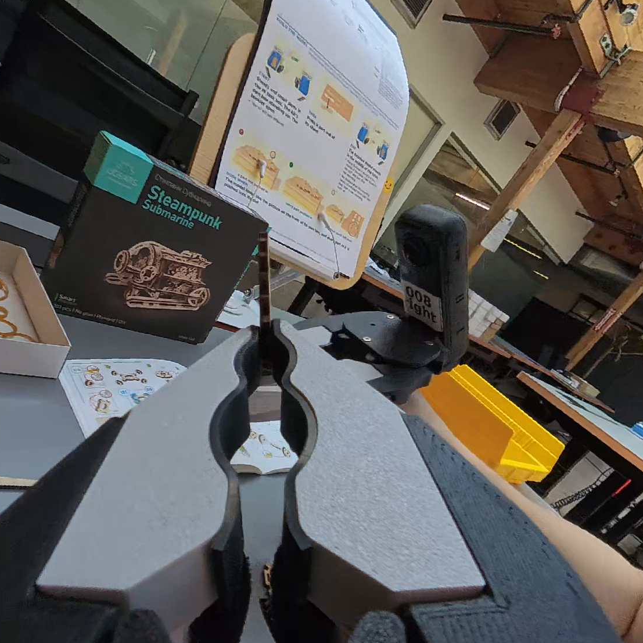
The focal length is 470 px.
is point (x=486, y=340) closer than 700 cm to the camera
Return a boolean. Answer: true
depth of point (x=199, y=591)
[cm] Answer: 6.5 cm
For this image, determine the depth of point (x=268, y=192). [cm] Answer: 64.0 cm
What's the difference between how far point (x=561, y=58) is and how far point (x=341, y=33) is from the camera, in cm? Answer: 452.2 cm
Which is the more distant of point (x=166, y=284) and point (x=528, y=175)? Answer: point (x=528, y=175)
Estimate how far point (x=561, y=58) lies from point (x=268, y=192) in the physical scene. [cm] Answer: 564.6 cm
